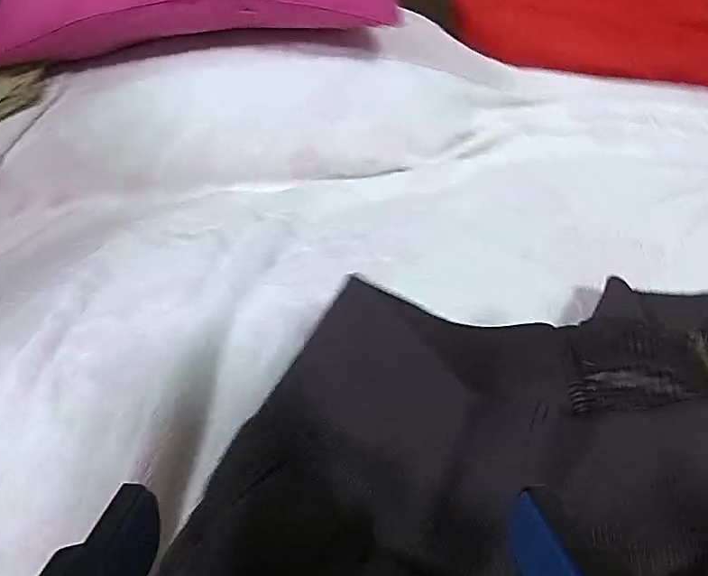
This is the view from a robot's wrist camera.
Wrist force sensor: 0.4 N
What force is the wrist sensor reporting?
The wrist sensor is reporting a force of 0.4 N.
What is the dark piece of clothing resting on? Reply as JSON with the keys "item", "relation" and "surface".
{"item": "dark garment", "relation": "on", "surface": "white sheet"}
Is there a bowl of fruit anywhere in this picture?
No, there isn't
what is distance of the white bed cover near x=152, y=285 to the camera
about 354 mm
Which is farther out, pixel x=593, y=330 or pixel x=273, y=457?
pixel x=593, y=330
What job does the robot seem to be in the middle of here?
Probably handling or folding clothing
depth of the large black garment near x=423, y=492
about 191 mm
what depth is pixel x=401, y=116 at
about 451 mm
